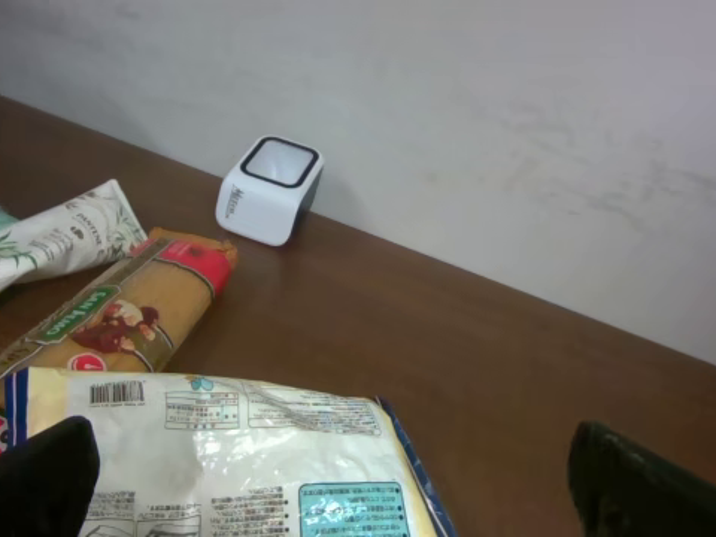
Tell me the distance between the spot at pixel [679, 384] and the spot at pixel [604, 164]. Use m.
~0.250 metres
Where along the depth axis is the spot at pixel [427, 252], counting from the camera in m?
~0.645 metres
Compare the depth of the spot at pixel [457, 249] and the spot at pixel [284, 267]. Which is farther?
The spot at pixel [457, 249]
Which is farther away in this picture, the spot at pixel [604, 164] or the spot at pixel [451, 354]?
The spot at pixel [604, 164]
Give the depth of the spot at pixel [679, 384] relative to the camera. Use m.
~0.536 metres
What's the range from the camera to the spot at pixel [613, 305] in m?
~0.606 metres
